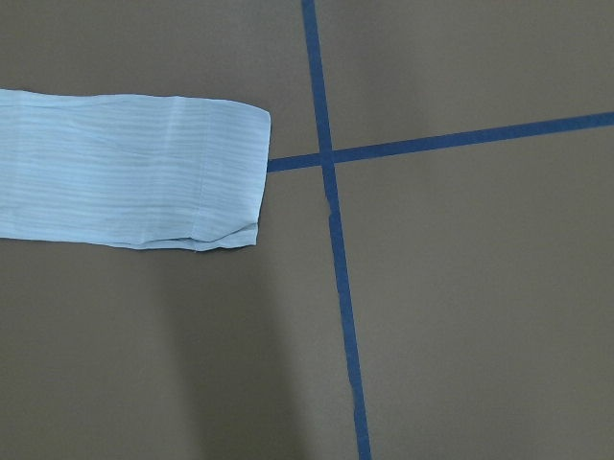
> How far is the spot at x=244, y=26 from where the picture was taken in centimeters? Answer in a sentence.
As far as I can tell, the spot at x=244, y=26 is 34.5 cm from the camera.
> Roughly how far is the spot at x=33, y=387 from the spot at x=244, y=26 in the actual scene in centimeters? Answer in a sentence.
A string stretched from the spot at x=33, y=387 to the spot at x=244, y=26 would measure 33.9 cm.
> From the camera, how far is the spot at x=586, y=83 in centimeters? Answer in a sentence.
From the viewpoint of this photo, the spot at x=586, y=83 is 33.7 cm away.
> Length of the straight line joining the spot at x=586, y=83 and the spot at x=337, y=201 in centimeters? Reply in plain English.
Straight-line distance, the spot at x=586, y=83 to the spot at x=337, y=201: 21.0 cm.
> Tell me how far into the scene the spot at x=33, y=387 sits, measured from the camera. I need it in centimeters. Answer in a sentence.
The estimated depth of the spot at x=33, y=387 from the camera is 36.3 cm.
